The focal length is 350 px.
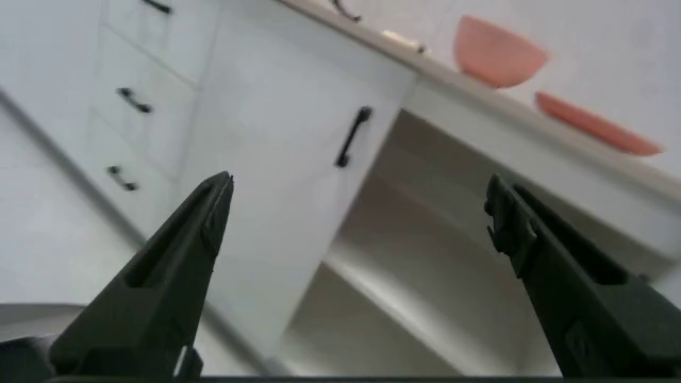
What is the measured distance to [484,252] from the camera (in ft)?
2.75

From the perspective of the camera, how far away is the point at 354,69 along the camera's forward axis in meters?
0.50

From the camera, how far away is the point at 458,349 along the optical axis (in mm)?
545

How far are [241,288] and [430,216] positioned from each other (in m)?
0.49

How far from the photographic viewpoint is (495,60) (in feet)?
1.55

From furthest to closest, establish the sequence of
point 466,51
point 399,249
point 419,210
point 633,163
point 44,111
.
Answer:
point 44,111 > point 419,210 > point 399,249 > point 466,51 > point 633,163

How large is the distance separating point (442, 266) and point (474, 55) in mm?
422

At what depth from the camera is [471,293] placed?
2.249ft

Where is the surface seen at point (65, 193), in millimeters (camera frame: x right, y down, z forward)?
(-822, 2, 1041)

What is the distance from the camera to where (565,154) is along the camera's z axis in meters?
0.38

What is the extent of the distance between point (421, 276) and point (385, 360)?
0.26 m

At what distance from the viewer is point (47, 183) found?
1.05m

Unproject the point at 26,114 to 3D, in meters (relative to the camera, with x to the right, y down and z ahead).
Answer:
(-1.100, -0.278, 1.217)

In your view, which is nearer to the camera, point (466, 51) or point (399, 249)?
point (466, 51)

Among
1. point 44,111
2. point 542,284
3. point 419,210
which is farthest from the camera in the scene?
point 44,111

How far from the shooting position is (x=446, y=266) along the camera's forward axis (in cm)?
73.1

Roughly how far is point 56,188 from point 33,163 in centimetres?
15.3

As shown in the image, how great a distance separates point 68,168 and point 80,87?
1.024 feet

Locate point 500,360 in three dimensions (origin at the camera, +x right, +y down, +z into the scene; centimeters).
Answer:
(26.8, 27.4, 55.8)

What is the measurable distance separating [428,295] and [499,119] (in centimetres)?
35.6

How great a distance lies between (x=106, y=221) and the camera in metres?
1.01

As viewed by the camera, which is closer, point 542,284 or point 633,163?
point 542,284
